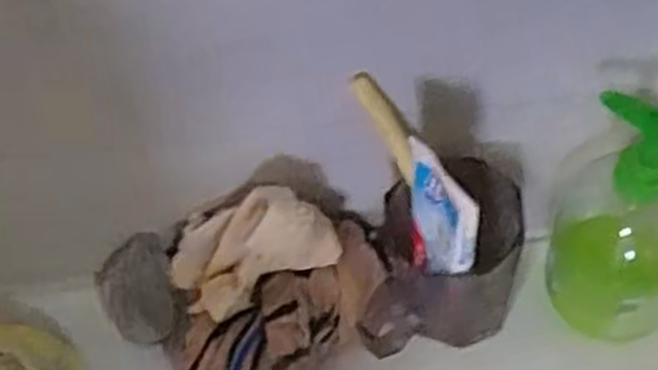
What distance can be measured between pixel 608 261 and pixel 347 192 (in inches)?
6.25

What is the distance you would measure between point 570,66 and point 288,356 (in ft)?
0.735

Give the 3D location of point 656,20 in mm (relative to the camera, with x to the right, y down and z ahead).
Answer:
(165, -83, 443)

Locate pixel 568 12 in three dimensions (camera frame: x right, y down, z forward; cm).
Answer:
(12.0, -8.7, 44.5)

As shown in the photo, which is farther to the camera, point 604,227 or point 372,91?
point 604,227

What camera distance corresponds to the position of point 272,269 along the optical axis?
1.727 feet

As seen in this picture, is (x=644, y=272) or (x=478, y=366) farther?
(x=478, y=366)

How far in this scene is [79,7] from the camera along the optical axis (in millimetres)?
436

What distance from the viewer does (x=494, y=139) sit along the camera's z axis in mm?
506

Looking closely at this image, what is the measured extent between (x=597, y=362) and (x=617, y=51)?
0.195 m

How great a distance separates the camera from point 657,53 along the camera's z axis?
455 millimetres

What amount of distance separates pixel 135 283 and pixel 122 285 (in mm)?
11

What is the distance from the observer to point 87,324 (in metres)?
0.612

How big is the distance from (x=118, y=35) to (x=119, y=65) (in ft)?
0.050

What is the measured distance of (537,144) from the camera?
0.515 m

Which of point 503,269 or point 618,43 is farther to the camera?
point 503,269

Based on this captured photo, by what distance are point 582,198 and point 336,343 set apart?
17.6 cm

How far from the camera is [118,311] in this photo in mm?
555

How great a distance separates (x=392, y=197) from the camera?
19.76 inches

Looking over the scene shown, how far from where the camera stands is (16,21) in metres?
0.432

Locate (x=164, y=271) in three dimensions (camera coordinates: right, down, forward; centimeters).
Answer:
(-9.7, 5.1, 54.4)
